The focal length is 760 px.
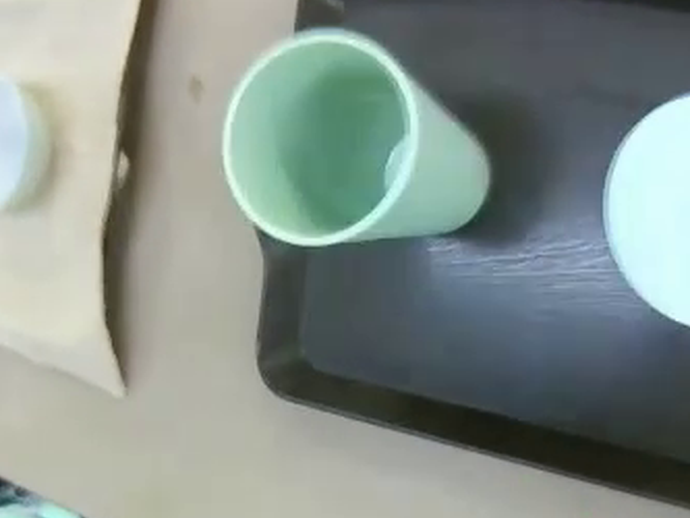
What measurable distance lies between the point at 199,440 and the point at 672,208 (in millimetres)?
388

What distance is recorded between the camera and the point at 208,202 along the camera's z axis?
0.55m

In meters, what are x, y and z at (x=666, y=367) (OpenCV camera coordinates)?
(0.182, 0.055, 0.398)

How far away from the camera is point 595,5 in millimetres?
412

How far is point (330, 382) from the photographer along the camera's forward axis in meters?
0.50

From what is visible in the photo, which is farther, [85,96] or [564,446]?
[85,96]

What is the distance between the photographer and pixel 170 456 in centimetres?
58.9

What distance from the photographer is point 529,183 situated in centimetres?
43.6

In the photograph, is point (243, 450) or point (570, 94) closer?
point (570, 94)

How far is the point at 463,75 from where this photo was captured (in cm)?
45.4

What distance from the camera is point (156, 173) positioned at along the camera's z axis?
577mm

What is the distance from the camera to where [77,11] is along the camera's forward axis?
21.62 inches

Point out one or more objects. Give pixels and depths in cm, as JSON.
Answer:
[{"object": "dark tray", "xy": [537, 378], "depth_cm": 43.6}]

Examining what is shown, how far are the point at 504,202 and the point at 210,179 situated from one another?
0.22 m

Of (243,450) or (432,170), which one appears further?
(243,450)

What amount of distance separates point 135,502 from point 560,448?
0.38m

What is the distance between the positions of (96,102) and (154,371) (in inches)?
8.60

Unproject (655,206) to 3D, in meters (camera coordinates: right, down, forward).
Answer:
(0.157, -0.030, 0.362)
